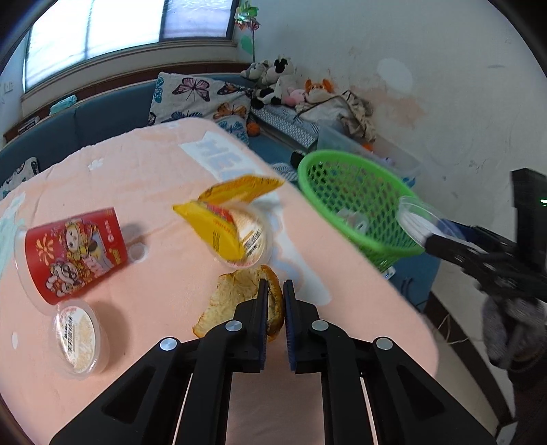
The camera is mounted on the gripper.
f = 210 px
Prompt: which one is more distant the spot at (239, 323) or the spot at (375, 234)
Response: The spot at (375, 234)

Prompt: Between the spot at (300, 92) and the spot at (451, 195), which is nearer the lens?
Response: The spot at (451, 195)

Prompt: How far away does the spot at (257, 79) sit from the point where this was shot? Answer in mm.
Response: 1101 mm

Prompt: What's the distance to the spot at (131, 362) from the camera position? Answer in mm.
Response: 119 mm

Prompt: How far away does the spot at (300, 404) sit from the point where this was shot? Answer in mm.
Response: 124 mm

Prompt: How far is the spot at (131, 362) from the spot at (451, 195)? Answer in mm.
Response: 1070 mm

